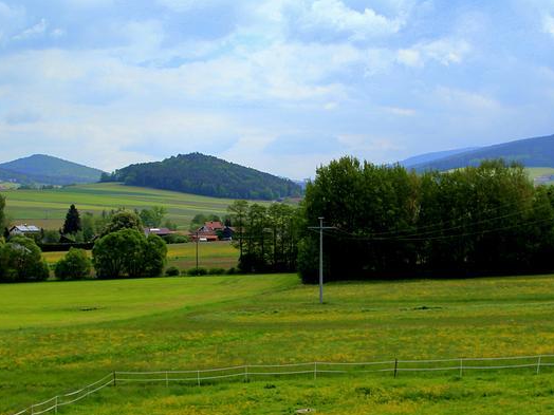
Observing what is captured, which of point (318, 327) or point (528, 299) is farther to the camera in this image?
point (528, 299)

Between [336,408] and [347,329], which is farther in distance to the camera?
[347,329]

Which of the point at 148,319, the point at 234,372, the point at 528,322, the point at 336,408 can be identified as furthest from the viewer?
the point at 148,319

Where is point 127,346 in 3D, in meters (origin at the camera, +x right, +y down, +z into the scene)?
(-10.81, 10.19, 57.15)

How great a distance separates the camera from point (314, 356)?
48535mm

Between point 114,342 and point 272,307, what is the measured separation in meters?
22.6

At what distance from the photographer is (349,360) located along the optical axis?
46.1 meters

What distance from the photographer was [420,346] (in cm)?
4975

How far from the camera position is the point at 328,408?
36.6 meters

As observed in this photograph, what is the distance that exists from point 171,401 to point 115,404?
3.03 m

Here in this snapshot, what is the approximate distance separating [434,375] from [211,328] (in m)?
26.6

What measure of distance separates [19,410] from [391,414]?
1924 centimetres

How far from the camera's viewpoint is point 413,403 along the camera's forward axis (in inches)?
1427

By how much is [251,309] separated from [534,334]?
32642mm

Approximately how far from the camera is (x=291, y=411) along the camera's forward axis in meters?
36.6

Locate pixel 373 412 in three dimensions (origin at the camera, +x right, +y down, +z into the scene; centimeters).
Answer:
(443, 940, 3510)

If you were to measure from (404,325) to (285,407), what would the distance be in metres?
24.9

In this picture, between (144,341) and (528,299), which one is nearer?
(144,341)

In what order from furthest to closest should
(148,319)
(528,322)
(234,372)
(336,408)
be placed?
(148,319)
(528,322)
(234,372)
(336,408)

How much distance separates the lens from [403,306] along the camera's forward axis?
74686 mm

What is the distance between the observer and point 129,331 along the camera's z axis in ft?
214

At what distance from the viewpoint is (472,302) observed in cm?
7675

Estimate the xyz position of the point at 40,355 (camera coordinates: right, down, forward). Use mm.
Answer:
(-16408, 10377, 55282)
